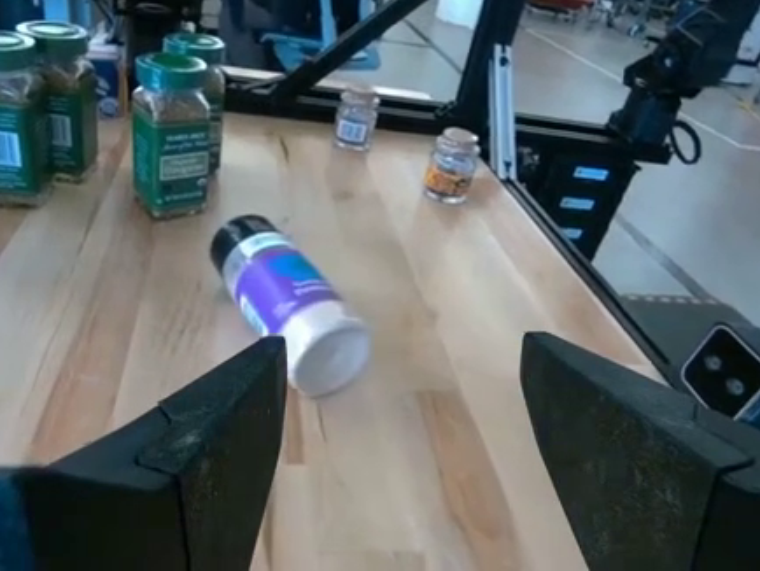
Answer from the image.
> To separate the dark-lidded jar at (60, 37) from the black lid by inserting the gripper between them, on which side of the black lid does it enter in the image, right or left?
Left.
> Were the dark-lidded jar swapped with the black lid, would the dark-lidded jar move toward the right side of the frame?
Yes.
